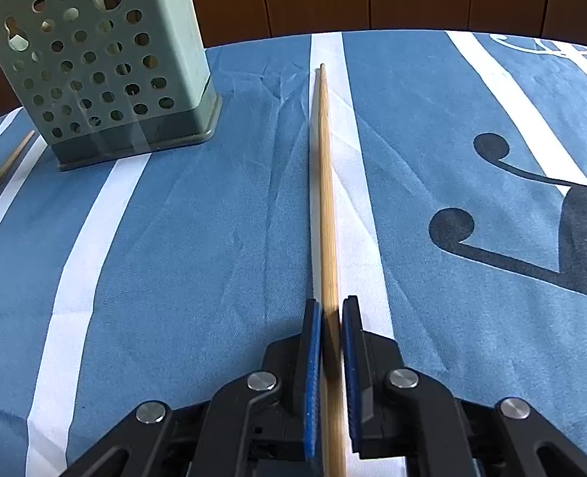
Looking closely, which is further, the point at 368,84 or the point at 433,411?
the point at 368,84

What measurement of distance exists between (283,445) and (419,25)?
148.4cm

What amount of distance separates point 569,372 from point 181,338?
0.497 feet

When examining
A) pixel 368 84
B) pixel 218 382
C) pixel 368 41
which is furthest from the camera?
pixel 368 41

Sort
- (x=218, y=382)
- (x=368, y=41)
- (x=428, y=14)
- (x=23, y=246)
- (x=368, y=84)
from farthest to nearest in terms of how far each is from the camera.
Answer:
(x=428, y=14)
(x=368, y=41)
(x=368, y=84)
(x=23, y=246)
(x=218, y=382)

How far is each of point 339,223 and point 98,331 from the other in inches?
4.78

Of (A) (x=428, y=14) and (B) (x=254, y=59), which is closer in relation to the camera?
(B) (x=254, y=59)

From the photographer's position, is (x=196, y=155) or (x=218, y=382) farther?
(x=196, y=155)

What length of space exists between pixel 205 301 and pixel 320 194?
0.243ft

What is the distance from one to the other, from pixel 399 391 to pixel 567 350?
0.281ft

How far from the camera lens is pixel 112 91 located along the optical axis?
18.4 cm

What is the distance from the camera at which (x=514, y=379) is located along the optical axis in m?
0.104

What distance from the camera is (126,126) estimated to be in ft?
0.672

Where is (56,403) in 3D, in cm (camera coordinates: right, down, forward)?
(-10.7, 7.4, 12.2)

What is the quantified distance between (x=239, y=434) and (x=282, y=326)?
7.0 cm

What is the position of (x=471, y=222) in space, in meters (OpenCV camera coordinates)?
(0.080, -0.007, 0.149)

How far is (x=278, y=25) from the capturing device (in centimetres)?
117.7

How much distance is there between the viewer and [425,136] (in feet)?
0.625

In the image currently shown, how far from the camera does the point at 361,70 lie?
0.811 ft

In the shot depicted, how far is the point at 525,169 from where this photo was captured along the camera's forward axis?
164mm

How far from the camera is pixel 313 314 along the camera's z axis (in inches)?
4.47

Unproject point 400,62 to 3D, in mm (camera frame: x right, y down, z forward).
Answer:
(82, -139, 251)

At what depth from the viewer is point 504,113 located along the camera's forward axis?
0.198 metres
